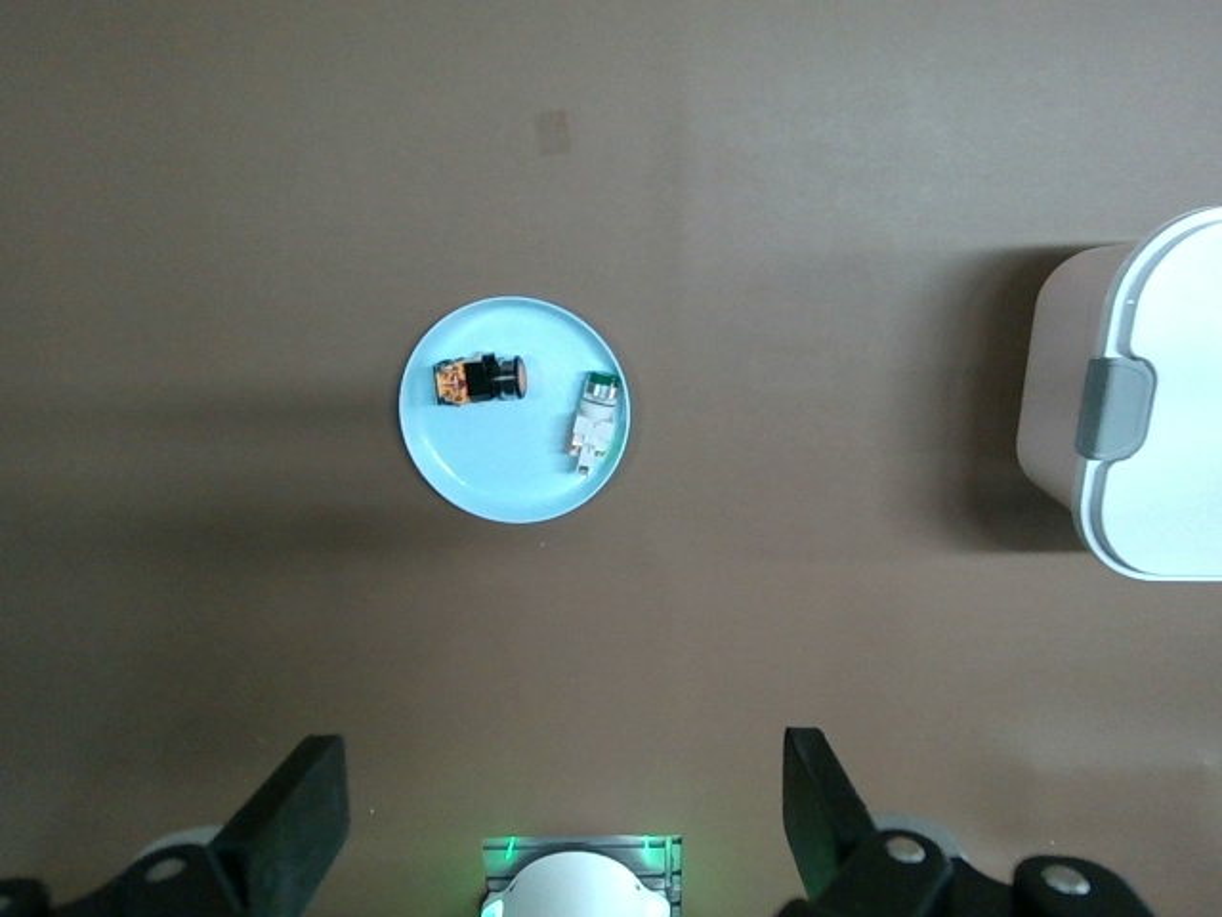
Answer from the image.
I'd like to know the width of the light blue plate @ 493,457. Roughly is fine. 19 centimeters
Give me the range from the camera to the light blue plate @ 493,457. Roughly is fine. 62 centimeters
